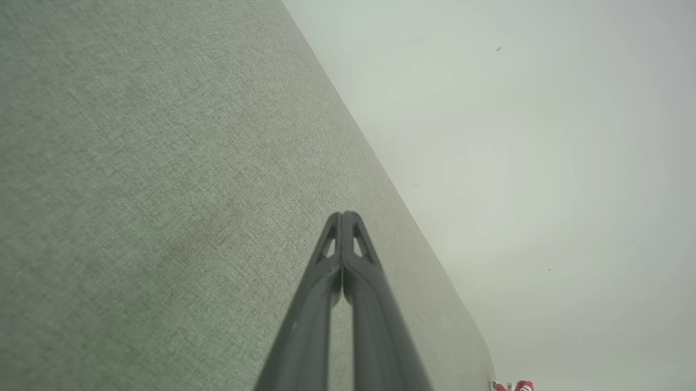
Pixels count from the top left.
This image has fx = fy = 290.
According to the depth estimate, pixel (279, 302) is 18cm from the camera.
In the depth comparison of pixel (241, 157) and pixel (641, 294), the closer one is pixel (241, 157).
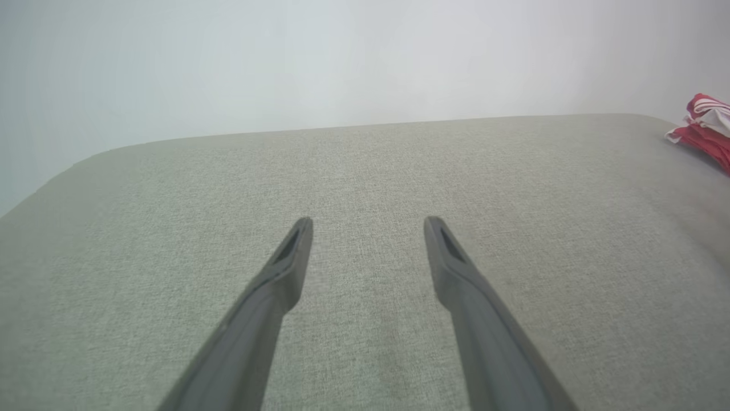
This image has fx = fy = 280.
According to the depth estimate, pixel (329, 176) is 30cm from the camera.
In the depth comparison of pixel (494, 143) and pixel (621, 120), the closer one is pixel (494, 143).
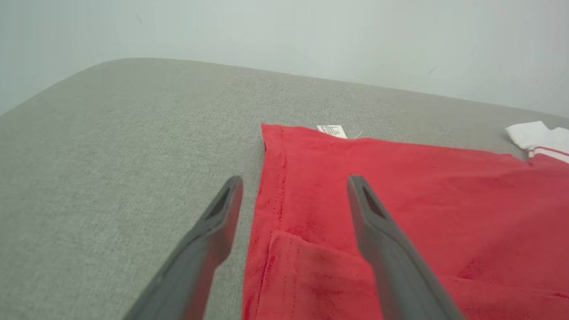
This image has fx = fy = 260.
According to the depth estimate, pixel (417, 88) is 56cm from the camera.
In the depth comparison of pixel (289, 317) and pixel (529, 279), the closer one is pixel (289, 317).
